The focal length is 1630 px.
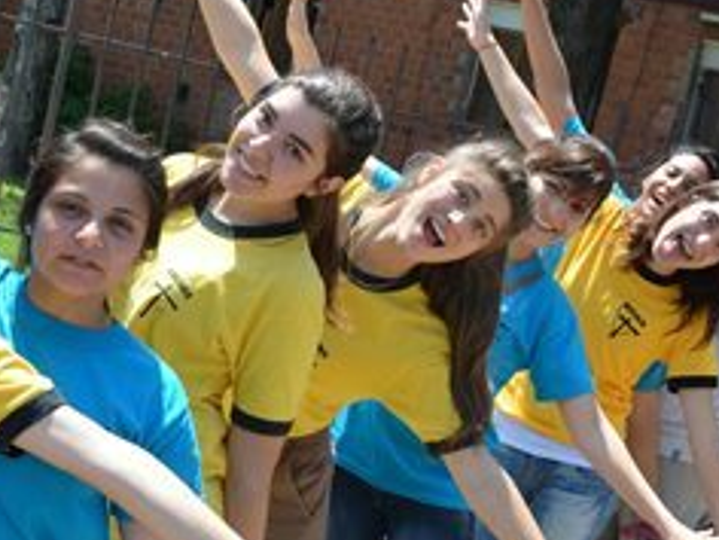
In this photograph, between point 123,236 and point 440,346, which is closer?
point 123,236

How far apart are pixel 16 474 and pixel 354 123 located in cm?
101

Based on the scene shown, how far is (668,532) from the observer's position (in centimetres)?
352

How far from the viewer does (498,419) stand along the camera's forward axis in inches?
181

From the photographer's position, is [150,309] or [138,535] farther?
[150,309]

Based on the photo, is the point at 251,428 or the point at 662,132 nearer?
the point at 251,428

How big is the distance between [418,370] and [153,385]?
1003 millimetres

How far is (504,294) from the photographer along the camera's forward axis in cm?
384

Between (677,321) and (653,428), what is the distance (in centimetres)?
48

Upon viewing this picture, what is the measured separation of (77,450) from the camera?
227 centimetres

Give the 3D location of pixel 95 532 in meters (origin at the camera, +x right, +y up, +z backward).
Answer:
(-0.40, -0.40, -2.49)

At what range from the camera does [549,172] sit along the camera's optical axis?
409 centimetres

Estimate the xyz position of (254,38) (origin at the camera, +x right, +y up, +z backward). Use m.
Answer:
(-0.24, 0.53, -3.83)

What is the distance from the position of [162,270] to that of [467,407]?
753 millimetres

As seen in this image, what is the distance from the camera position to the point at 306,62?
172 inches

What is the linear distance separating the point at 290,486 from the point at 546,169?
3.74 ft

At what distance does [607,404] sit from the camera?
15.0 feet

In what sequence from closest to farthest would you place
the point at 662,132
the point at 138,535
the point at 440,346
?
the point at 138,535
the point at 440,346
the point at 662,132

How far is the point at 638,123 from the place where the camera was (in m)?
19.7

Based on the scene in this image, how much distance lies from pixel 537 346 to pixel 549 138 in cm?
84

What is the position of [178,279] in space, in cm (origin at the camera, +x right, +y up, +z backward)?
(-33, -2, -300)

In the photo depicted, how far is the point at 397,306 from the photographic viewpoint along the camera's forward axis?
11.4 feet

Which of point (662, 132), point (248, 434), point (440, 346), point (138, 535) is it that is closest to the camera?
point (138, 535)
